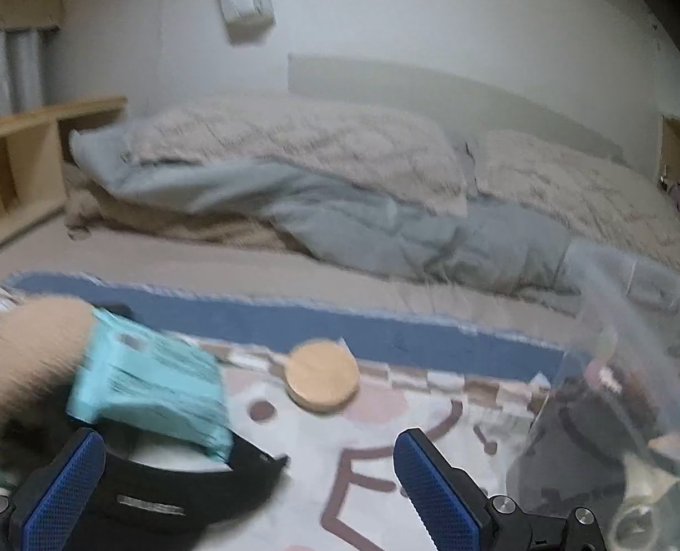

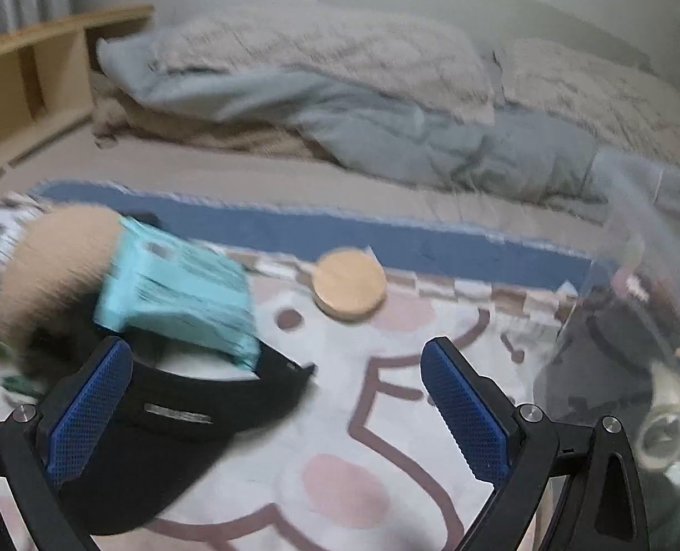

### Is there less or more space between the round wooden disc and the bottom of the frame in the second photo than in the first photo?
More.

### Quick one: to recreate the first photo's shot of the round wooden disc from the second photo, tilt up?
Yes.

